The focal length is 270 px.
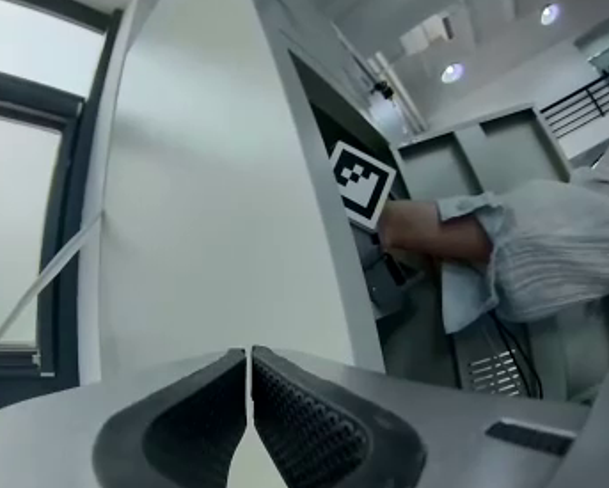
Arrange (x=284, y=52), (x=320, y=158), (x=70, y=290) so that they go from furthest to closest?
(x=70, y=290) → (x=284, y=52) → (x=320, y=158)

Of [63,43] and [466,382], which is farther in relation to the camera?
[63,43]

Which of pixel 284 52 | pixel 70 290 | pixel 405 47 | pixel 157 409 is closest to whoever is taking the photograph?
pixel 157 409

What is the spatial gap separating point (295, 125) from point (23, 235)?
0.817 m

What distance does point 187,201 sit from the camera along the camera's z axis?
0.204m

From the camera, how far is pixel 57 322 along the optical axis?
0.455 m

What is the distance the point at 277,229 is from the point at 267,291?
0.112ft

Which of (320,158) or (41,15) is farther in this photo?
(41,15)

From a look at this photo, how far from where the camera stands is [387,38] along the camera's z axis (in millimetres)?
1514

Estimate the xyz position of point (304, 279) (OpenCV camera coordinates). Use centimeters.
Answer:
(0.0, 1.7, 13.1)

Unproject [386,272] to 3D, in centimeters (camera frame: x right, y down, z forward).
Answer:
(7.8, 2.7, 26.3)

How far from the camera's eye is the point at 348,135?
33.4 centimetres

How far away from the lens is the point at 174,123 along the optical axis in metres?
0.239

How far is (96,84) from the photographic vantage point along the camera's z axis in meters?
0.650

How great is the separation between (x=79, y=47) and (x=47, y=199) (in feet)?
2.427

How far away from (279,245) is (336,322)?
0.049 meters

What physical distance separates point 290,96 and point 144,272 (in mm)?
222

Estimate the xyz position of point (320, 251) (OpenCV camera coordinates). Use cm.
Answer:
(0.8, 0.3, 12.8)

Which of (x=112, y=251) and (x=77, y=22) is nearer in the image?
(x=112, y=251)

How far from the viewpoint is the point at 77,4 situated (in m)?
0.659

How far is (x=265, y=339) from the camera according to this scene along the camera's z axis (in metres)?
0.140

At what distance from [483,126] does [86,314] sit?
804 mm

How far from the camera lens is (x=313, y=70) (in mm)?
226
